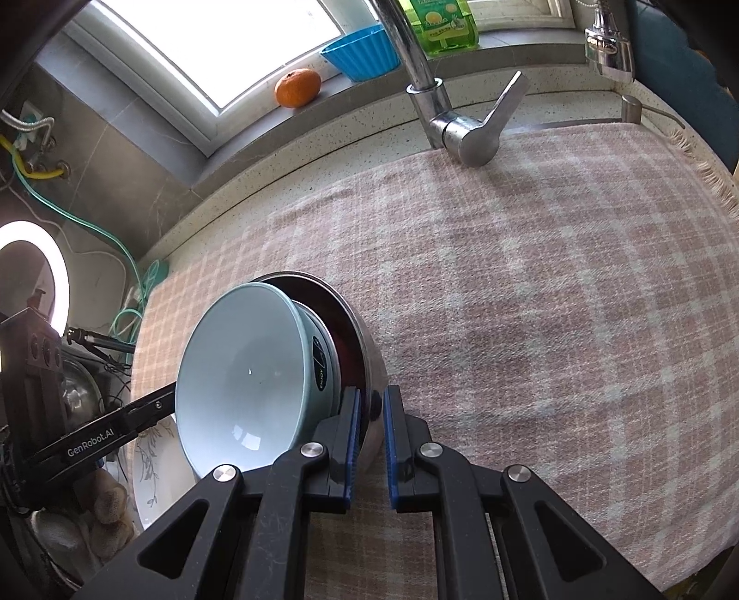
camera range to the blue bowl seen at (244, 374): 144 mm
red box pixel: Red box not visible
